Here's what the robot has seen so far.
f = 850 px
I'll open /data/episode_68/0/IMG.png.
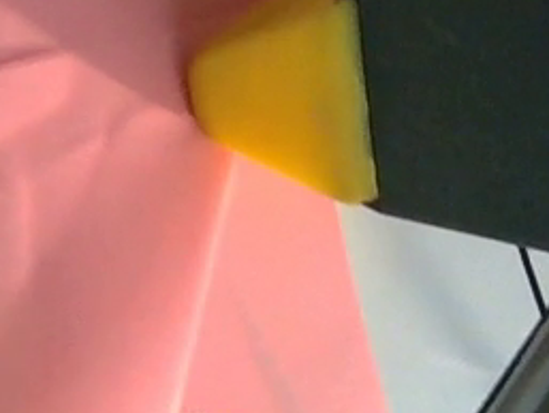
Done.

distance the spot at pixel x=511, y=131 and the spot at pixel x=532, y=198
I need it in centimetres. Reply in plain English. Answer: Close to 1.2 cm.
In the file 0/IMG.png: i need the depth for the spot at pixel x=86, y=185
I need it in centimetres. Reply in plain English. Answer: I'd estimate 13.9 cm.
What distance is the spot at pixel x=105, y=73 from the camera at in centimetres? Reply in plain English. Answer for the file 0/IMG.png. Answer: I'd estimate 14.2 cm.
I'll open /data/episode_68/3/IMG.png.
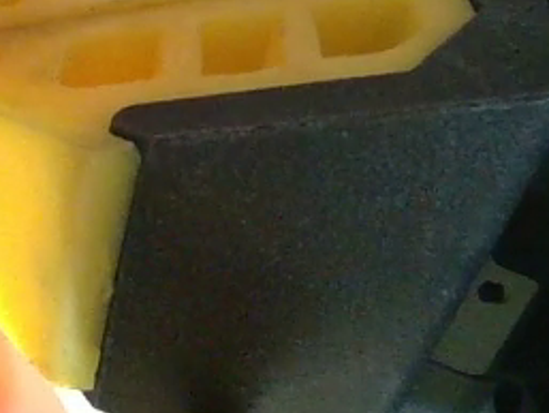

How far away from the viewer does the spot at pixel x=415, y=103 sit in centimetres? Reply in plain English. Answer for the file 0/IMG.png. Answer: That's 13.1 cm.
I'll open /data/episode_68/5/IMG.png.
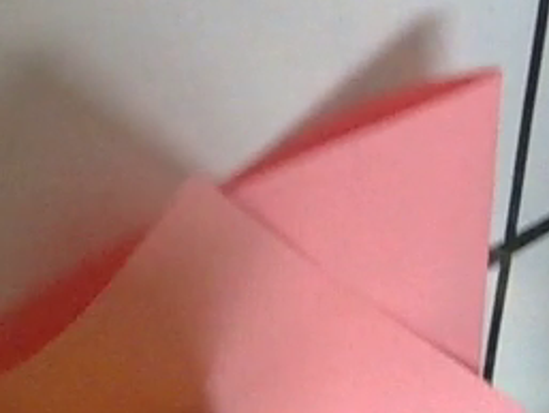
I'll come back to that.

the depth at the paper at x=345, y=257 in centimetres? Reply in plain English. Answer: 10.4 cm.
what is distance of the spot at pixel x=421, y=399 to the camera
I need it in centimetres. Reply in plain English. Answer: About 12.7 cm.
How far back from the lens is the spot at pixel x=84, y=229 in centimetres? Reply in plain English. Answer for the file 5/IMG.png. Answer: It's roughly 7.3 cm from the lens.
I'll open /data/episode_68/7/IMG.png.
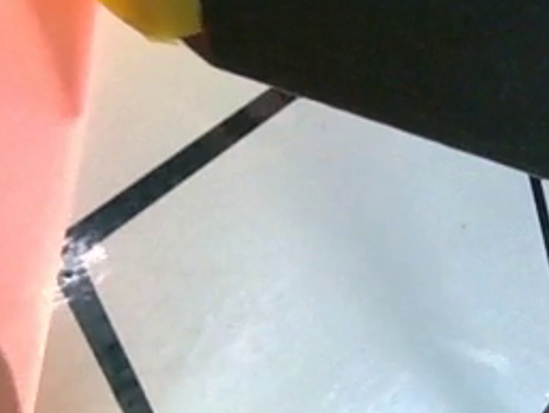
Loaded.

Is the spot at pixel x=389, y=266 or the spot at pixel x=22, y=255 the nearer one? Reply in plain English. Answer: The spot at pixel x=22, y=255 is nearer.
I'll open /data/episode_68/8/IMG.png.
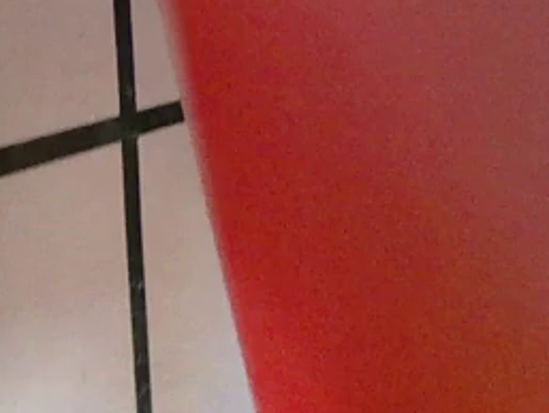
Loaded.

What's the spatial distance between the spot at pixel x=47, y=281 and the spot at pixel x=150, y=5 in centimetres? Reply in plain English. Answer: 4.4 cm or so.
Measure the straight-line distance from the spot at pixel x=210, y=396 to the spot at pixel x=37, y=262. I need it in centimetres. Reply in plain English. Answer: 5.6 cm or so.
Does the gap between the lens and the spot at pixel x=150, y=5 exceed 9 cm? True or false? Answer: True.
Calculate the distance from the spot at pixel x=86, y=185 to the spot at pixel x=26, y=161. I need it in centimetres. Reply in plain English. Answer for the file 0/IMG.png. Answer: About 1.2 cm apart.
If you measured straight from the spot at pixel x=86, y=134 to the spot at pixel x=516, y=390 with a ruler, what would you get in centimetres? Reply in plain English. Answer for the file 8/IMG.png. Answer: Just about 6.5 cm.
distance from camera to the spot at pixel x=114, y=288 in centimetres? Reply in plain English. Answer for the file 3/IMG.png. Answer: Around 7.8 cm.
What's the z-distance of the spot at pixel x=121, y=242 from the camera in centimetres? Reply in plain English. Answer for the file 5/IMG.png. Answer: 7.7 cm.
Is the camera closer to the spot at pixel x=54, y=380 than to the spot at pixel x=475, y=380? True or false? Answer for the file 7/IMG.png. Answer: True.
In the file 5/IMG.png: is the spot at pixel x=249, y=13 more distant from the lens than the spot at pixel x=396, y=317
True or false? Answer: False.
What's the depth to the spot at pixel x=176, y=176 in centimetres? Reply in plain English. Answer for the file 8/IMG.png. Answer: It's roughly 13.9 cm from the lens.
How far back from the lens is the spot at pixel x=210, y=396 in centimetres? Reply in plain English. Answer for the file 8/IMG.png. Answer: Approximately 15.8 cm.
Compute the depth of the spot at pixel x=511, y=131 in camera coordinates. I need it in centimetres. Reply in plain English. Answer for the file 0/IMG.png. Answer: 13.1 cm.
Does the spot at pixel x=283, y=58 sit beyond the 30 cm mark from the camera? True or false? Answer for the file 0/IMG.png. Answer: False.
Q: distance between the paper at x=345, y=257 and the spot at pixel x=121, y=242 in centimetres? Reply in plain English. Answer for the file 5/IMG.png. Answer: The distance is about 3.5 cm.
